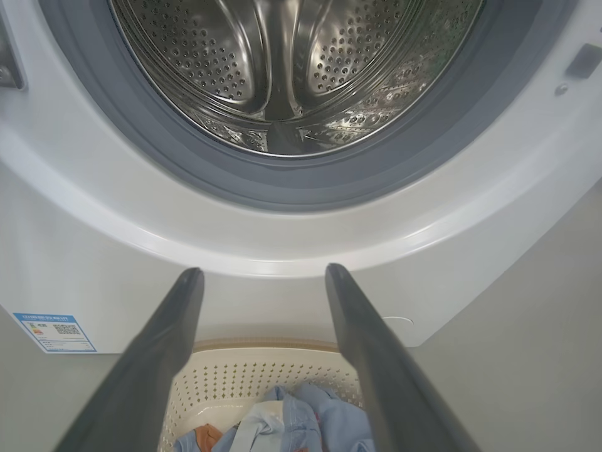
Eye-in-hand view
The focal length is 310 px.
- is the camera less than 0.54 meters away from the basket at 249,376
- Yes.
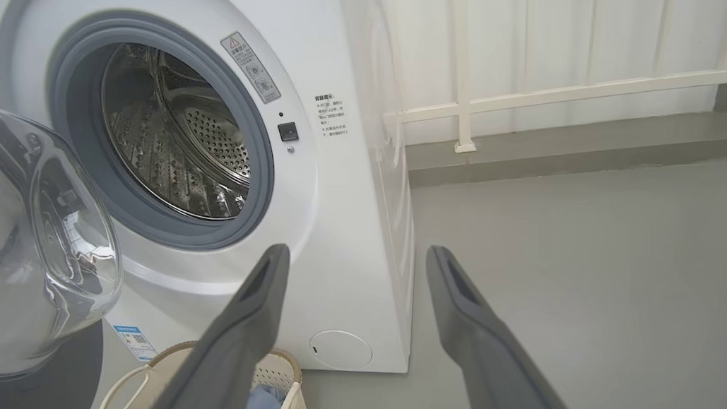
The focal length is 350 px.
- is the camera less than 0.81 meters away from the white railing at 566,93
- No.
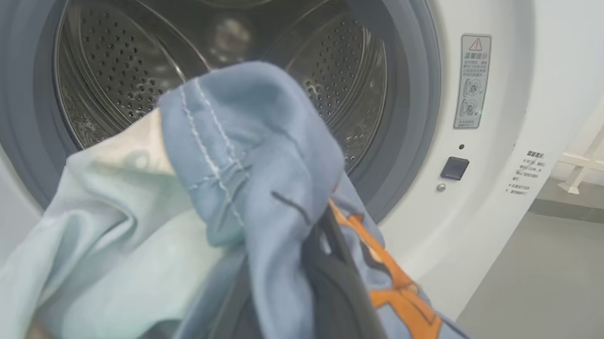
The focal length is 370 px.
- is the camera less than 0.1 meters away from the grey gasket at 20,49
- No.
